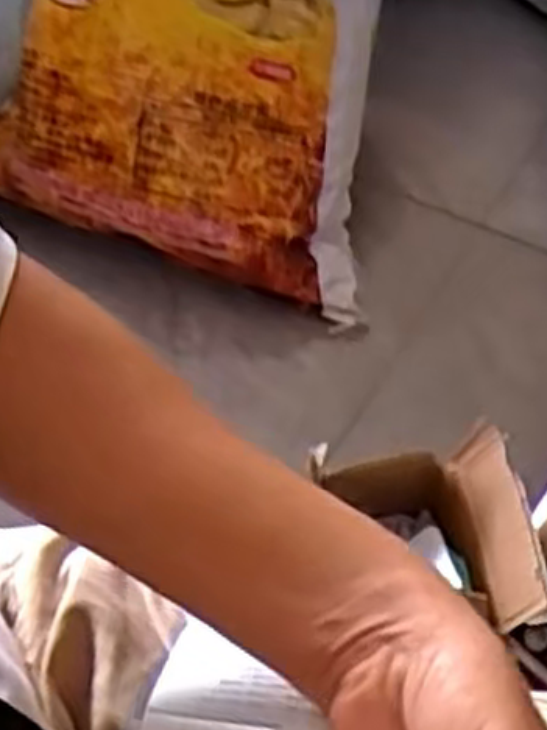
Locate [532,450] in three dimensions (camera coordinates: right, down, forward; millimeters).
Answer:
(221, 72, 975)

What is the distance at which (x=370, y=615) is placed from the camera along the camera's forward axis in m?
0.37

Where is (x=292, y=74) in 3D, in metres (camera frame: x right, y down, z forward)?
(0.016, -0.246, 0.962)

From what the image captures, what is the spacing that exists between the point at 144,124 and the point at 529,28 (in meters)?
0.49

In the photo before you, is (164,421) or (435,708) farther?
(164,421)

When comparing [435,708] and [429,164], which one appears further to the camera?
[429,164]

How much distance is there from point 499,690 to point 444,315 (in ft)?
2.46

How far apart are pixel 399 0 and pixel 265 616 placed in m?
0.94

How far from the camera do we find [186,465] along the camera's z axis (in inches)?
15.31

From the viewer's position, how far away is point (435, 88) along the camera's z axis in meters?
1.16

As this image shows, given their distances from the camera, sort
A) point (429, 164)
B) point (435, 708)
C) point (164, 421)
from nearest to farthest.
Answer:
point (435, 708) < point (164, 421) < point (429, 164)

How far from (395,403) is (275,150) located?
241mm

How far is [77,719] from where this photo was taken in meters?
0.45

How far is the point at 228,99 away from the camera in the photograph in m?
0.94

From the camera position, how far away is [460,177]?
1.12 metres

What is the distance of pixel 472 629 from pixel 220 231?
2.164ft

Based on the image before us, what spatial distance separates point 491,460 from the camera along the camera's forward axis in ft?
2.54

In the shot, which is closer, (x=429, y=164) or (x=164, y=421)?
(x=164, y=421)

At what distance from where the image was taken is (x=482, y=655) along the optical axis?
0.35 m

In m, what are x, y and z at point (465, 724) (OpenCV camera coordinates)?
(0.055, 0.102, 0.330)

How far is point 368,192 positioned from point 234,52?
23.6 centimetres

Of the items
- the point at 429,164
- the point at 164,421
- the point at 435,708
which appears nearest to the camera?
the point at 435,708

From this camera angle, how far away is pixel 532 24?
1.22 m
